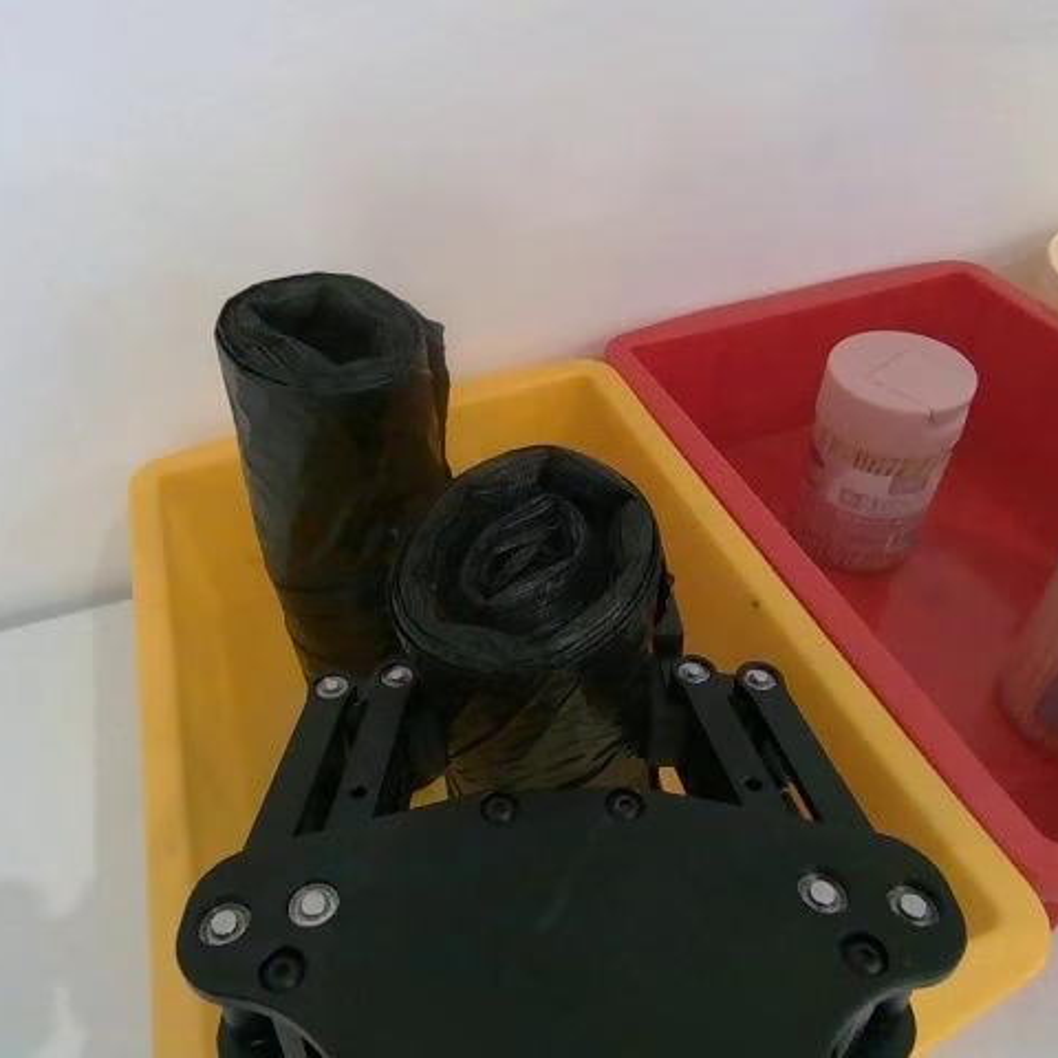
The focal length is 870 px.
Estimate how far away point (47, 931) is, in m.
0.26
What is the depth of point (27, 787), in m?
0.29
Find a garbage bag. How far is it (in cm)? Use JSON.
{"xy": [331, 364], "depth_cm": 18.2}
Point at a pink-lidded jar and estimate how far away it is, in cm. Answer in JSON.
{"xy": [895, 391], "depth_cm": 30.3}
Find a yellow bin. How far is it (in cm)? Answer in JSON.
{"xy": [223, 693], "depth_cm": 29.9}
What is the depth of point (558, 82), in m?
0.28
